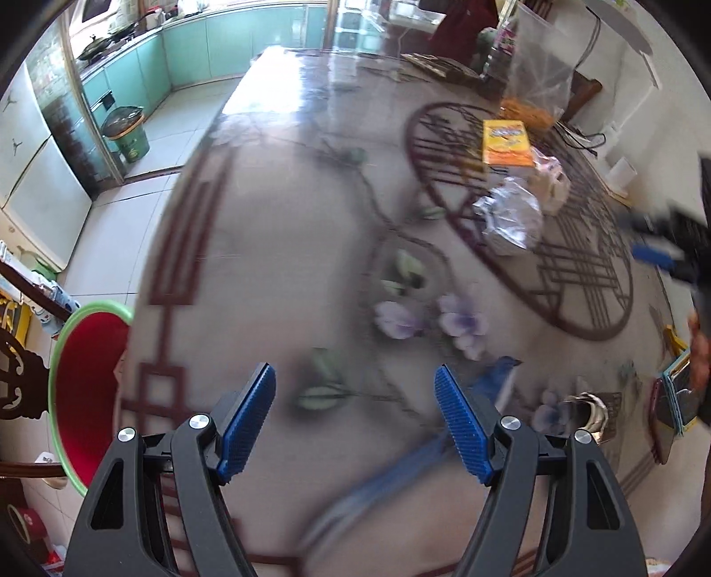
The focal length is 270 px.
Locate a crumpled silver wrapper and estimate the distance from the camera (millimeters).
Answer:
[511, 215], 190 millimeters

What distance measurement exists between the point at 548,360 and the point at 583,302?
0.105m

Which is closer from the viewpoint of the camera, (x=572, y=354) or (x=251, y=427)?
(x=251, y=427)

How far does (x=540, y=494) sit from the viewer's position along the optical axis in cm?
14.2

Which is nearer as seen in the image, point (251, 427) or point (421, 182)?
point (251, 427)

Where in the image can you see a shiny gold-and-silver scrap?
[587,411]

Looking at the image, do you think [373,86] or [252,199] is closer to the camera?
[252,199]

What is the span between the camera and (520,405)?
17.2 centimetres

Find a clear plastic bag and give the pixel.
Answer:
(533,76)

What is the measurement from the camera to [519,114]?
354 mm

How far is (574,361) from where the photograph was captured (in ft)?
0.637

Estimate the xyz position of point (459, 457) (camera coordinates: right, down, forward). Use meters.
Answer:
(0.069, 0.107, 0.152)

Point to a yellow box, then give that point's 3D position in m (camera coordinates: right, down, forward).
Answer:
(507, 143), at (0.173, -0.178, 0.240)

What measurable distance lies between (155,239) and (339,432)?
0.209 meters

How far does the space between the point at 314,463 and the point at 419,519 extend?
81 millimetres

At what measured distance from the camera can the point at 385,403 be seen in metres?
0.162

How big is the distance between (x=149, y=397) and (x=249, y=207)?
16.5 centimetres

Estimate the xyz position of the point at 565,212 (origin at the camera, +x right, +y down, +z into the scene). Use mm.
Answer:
(292, -121, 284)

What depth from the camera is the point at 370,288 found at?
191 mm

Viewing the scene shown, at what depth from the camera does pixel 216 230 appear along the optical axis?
192 millimetres

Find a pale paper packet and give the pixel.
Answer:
[553,178]

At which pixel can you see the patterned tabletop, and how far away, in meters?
(276, 249), 0.192 meters

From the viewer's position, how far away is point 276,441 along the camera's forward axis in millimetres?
143
